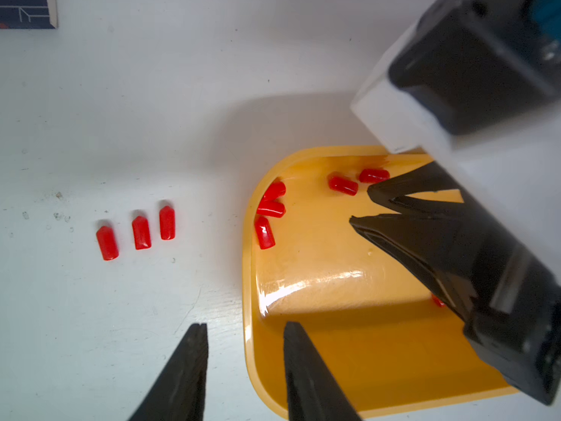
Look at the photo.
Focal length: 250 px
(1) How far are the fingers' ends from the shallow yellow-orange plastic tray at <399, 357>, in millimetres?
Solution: 177 mm
